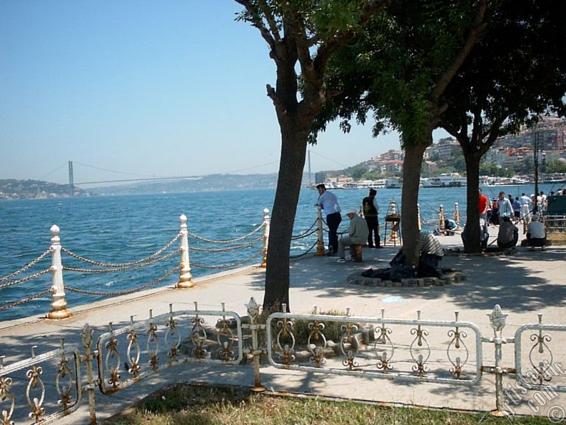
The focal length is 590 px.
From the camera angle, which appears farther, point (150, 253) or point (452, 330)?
point (150, 253)

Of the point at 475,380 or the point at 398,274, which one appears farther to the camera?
the point at 398,274

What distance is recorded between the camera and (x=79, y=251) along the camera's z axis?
41774mm

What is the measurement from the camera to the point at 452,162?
242 feet

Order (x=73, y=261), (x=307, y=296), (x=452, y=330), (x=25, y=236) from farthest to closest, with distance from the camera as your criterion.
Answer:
(x=25, y=236)
(x=73, y=261)
(x=307, y=296)
(x=452, y=330)

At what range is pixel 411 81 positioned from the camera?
11.8m

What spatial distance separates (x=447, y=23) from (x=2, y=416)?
425 inches

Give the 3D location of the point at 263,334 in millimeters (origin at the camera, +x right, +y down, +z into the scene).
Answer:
(-241, 1471, 7071)

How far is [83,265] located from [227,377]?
1118 inches

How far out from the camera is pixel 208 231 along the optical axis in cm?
5553

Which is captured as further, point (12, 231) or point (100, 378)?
point (12, 231)

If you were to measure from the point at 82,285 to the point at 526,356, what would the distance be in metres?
19.6

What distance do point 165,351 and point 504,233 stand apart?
1185 centimetres

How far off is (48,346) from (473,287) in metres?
7.44

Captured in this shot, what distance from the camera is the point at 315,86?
7234 mm

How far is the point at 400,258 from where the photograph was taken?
40.1 feet

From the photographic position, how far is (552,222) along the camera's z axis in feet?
68.9

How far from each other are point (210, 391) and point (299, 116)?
11.6 ft

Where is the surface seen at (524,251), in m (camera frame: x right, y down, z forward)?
(6.79, 1.09, 16.52)

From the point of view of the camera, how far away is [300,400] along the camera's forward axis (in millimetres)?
5474

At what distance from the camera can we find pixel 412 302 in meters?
9.85

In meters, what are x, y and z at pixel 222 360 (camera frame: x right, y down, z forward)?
(-0.68, 1.67, 6.61)

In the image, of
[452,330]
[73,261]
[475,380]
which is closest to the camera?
[475,380]
